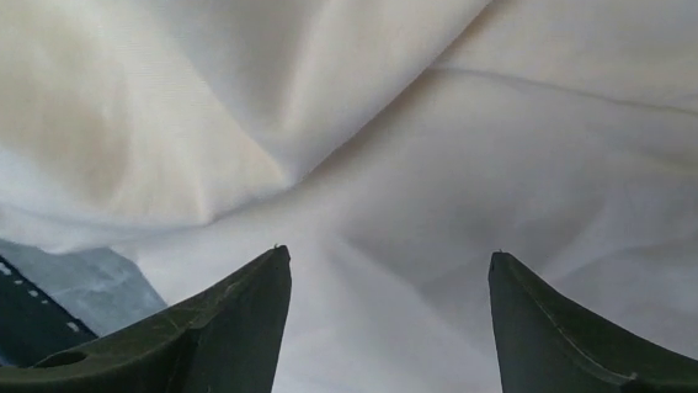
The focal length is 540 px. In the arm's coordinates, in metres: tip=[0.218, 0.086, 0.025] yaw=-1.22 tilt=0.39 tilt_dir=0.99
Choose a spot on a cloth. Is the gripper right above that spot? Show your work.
Cloth: pixel (395, 86)
Going straight down, the gripper lands at: (400, 230)
Gap right in the image ≈ 0.002 m
Gap up in the image ≈ 0.048 m
Image right, in the arm's axes = (cos(yaw), sin(yaw)) = (cos(-1.22), sin(-1.22)) = (0.344, -0.939)
Image up, in the arm's axes = (-sin(yaw), cos(yaw)) = (0.939, 0.344)
Move = gap right × image right + gap up × image up = 0.002 × (0.344, -0.939) + 0.048 × (0.939, 0.344) = (0.046, 0.015) m
Goal = tip + move = (0.218, 0.086) + (0.046, 0.015) = (0.264, 0.101) m
Length of the move = √(0.046² + 0.015²) = 0.048 m
Lined up (within 0.02 m)? 0.048 ≥ 0.02, so no
